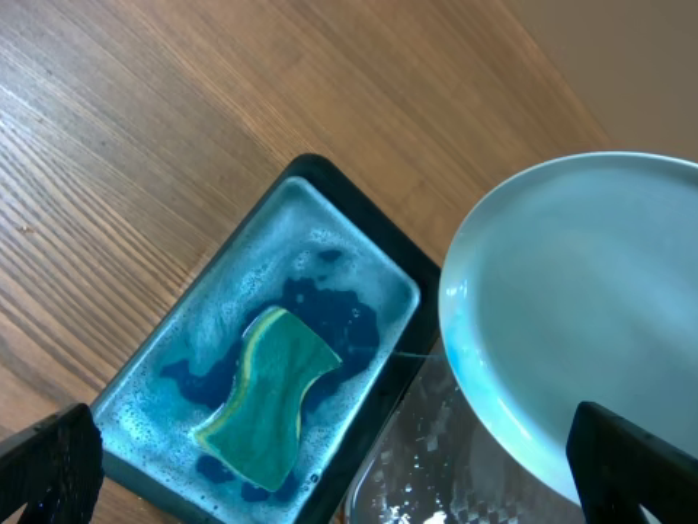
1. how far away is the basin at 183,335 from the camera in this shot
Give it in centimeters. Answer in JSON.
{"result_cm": 34.2}
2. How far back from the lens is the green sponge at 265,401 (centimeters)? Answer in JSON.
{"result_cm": 36.5}
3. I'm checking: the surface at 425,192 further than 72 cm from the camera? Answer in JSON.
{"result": false}
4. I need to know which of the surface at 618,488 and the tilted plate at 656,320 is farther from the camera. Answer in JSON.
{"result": "tilted plate at 656,320"}
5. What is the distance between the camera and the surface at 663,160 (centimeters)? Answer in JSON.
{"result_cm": 18.6}
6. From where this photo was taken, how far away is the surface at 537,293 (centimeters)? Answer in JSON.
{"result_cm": 24.9}
